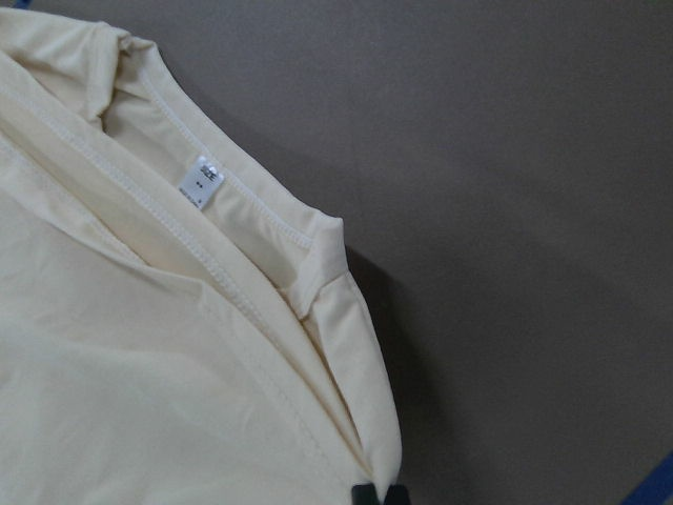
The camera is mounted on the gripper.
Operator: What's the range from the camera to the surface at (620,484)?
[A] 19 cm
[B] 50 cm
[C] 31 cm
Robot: A
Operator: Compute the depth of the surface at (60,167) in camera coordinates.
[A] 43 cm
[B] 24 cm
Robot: B
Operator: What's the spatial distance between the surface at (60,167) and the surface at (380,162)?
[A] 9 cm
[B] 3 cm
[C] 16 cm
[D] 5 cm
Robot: C
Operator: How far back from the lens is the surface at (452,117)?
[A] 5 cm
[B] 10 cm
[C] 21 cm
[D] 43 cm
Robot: C
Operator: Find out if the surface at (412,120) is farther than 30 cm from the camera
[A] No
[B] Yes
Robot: A
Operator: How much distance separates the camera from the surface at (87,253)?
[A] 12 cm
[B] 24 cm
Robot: B
